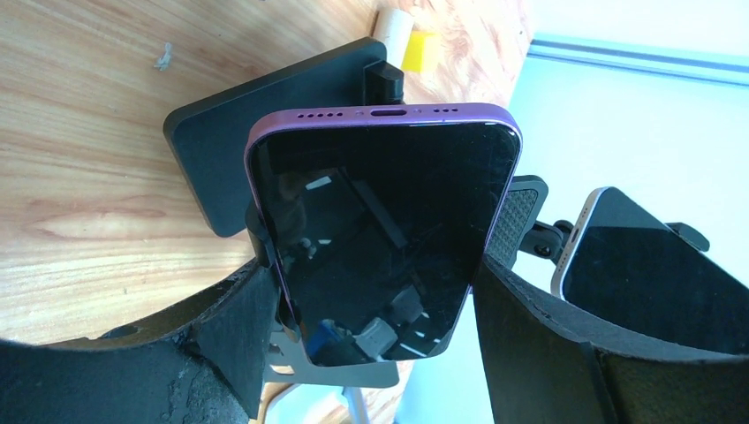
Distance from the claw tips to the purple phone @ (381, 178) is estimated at 0.054 m.
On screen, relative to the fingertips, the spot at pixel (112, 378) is lower.
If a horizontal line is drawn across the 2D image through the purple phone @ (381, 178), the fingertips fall below it.
